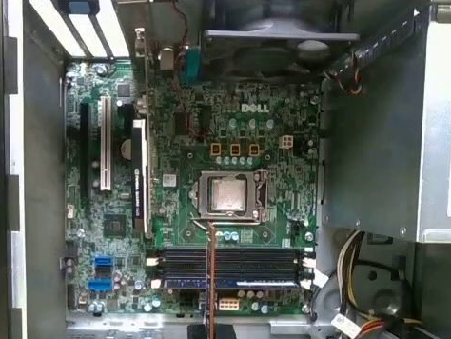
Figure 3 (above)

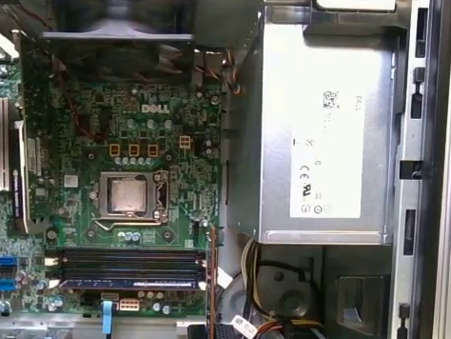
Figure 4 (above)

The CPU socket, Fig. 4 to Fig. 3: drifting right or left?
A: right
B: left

A

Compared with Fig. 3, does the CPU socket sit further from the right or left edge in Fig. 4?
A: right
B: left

A

